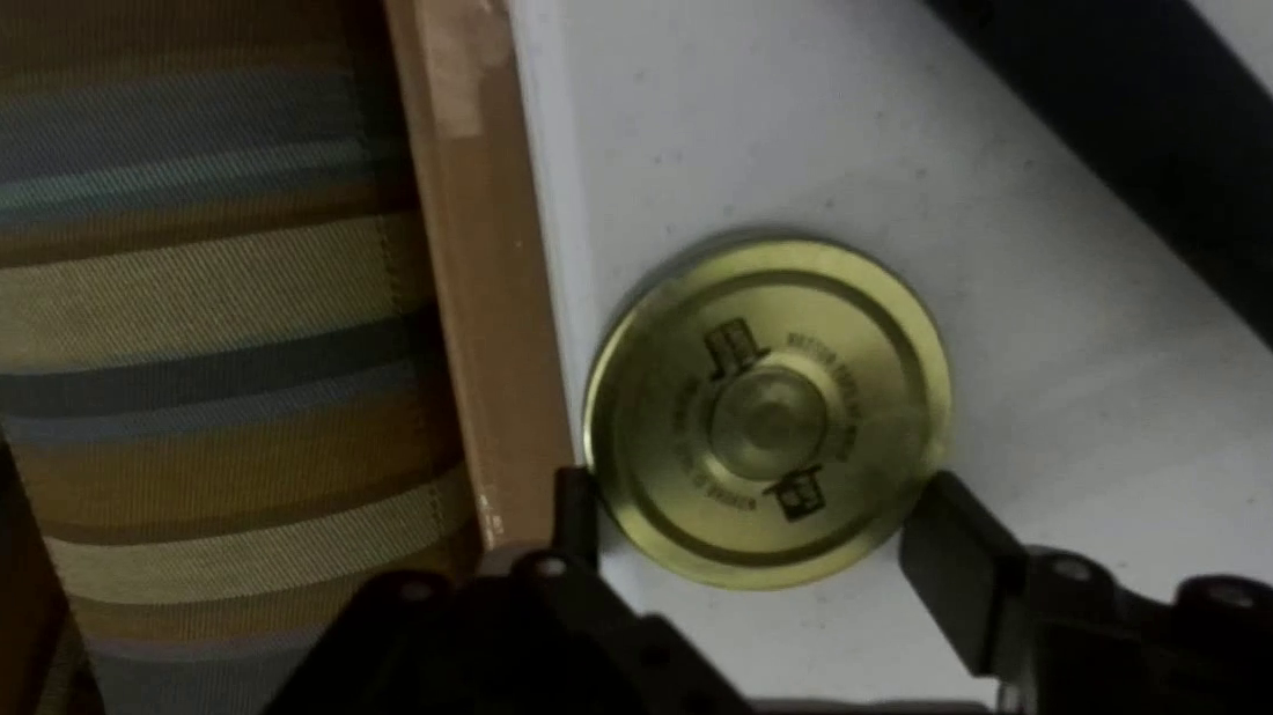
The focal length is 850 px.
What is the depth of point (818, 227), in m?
0.149
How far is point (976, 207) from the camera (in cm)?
14.9
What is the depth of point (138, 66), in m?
0.179
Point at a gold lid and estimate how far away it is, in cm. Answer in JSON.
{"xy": [766, 408], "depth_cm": 15.2}
